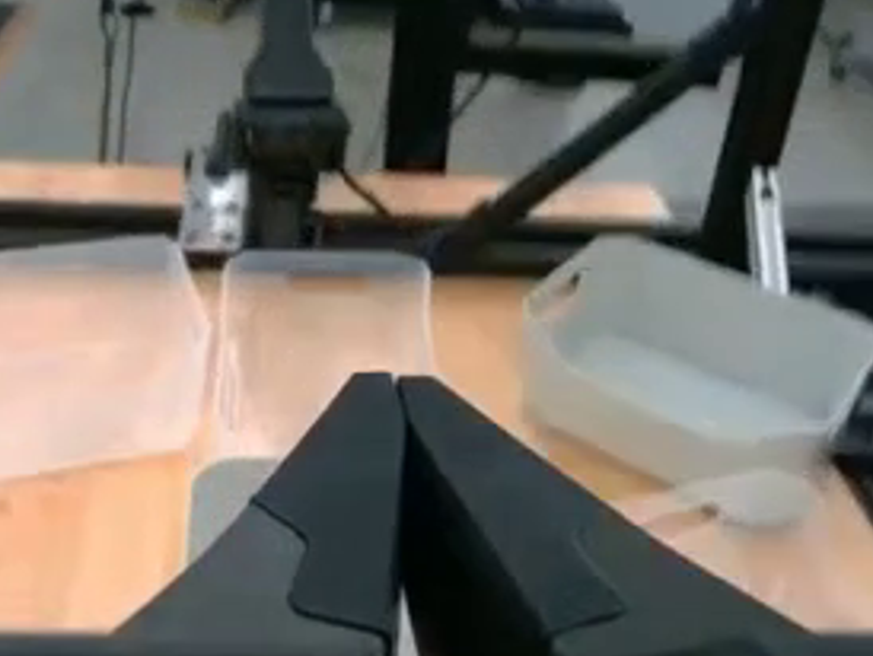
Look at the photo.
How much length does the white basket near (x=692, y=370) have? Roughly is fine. About 219 millimetres
